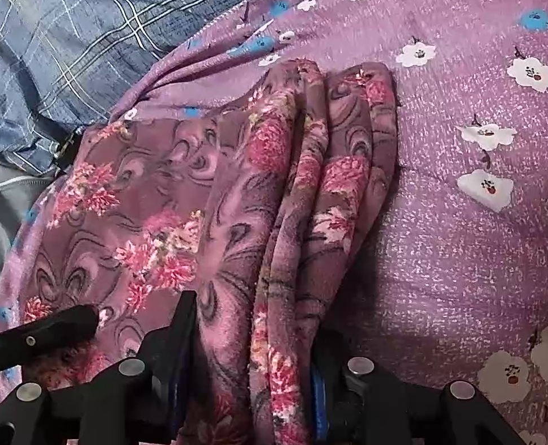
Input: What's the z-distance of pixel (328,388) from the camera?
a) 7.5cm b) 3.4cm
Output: a)
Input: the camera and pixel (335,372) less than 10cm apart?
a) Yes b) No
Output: a)
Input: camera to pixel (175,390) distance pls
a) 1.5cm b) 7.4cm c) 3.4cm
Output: b)
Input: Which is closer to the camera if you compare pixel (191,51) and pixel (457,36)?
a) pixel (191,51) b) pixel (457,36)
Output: b)
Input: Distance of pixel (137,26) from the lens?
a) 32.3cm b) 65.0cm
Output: a)
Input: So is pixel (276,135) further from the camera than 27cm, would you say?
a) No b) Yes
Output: a)
